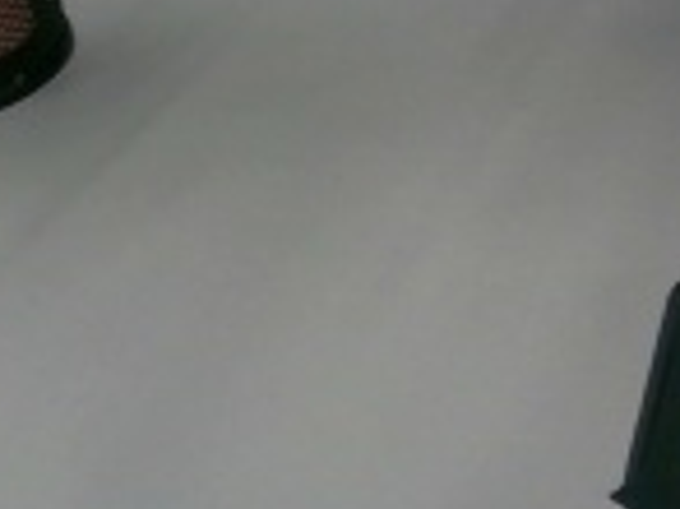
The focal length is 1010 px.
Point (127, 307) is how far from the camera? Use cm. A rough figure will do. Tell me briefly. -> Looks like 22 cm.
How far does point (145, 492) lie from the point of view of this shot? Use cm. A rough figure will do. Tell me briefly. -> It's 18 cm away.
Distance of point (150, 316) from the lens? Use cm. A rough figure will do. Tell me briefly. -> Close to 22 cm.
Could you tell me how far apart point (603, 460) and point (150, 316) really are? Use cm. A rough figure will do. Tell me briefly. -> It's about 9 cm.
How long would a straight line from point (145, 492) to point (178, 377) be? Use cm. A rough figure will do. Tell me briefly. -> My estimate is 3 cm.
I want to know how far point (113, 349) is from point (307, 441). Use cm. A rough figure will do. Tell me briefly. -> Best guess: 5 cm.
